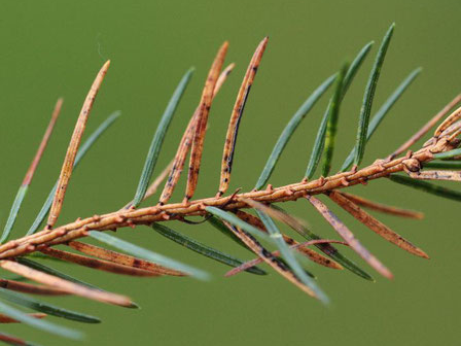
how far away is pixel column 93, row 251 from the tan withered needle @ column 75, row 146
10mm.
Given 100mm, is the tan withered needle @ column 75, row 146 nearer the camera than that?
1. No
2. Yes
2.
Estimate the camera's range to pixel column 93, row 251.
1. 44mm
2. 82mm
2.
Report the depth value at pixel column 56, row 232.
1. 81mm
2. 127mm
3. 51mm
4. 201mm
1.
